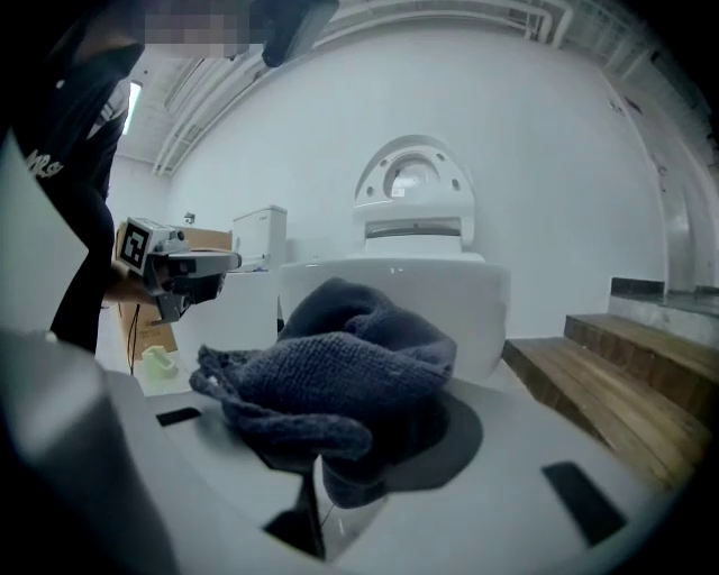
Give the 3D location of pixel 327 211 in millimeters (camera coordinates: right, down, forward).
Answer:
(-193, -375, 829)

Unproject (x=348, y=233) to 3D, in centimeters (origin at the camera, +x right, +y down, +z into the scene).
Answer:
(-7.7, -24.6, 79.9)

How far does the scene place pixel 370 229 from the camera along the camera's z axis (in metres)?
0.558

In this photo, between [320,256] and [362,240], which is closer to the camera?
[362,240]

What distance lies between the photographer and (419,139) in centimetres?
60.1

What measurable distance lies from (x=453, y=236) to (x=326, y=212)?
639 millimetres

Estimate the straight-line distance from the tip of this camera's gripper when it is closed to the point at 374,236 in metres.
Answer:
0.483

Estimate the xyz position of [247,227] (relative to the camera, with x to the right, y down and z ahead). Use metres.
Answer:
(-0.608, -0.294, 0.756)

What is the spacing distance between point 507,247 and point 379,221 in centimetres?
55.7

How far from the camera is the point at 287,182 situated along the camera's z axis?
0.908m

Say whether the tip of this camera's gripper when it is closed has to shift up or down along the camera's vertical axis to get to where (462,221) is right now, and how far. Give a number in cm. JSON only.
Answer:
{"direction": "up", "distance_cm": 23.8}

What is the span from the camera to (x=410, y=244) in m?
0.479

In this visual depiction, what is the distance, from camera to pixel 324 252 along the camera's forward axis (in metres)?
0.848

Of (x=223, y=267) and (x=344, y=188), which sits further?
(x=344, y=188)

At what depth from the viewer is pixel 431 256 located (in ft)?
1.483

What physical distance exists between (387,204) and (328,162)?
578 millimetres

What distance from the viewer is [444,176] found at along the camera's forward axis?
49.5 cm

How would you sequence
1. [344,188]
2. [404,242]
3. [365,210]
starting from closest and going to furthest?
[404,242] → [365,210] → [344,188]

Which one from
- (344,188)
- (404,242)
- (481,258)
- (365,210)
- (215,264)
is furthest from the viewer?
(344,188)

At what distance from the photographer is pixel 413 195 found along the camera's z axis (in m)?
0.589

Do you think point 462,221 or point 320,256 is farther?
point 320,256

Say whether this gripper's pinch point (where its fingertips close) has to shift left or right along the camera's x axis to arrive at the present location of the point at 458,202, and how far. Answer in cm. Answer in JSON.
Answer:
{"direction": "right", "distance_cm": 28.9}

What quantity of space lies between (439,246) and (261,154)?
1455mm

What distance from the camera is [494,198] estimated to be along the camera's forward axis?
1.893ft

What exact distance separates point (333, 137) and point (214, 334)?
1.160m

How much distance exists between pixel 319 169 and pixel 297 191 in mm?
185

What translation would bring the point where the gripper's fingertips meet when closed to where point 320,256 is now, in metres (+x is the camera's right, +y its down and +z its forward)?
(-0.221, -0.195, 0.751)
